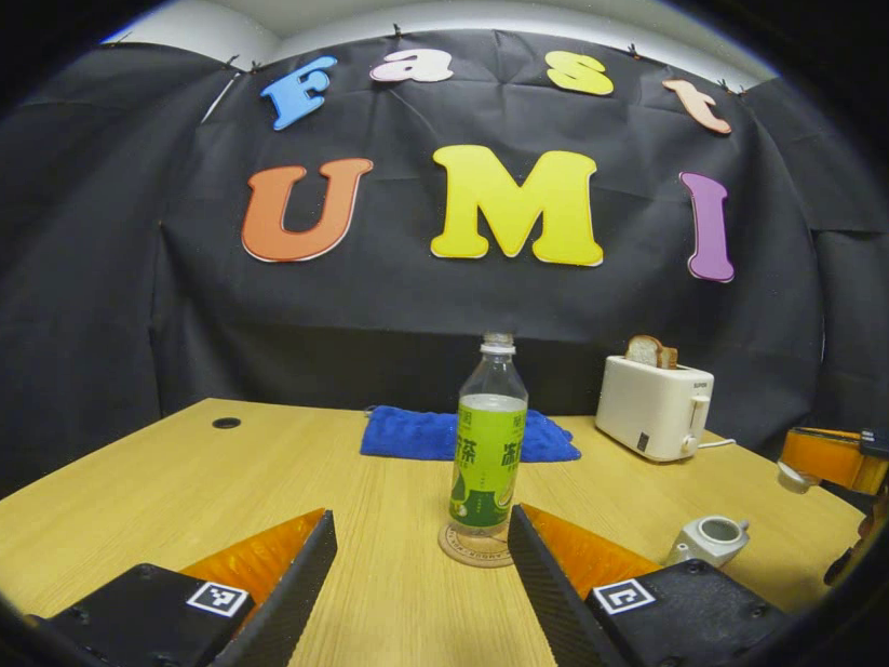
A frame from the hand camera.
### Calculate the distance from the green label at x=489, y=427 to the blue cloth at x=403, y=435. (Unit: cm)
27.8 centimeters

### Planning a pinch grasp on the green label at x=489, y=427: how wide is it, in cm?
5.3 centimeters

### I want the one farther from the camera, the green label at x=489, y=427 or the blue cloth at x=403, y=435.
the blue cloth

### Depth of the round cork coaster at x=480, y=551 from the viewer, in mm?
253 millimeters

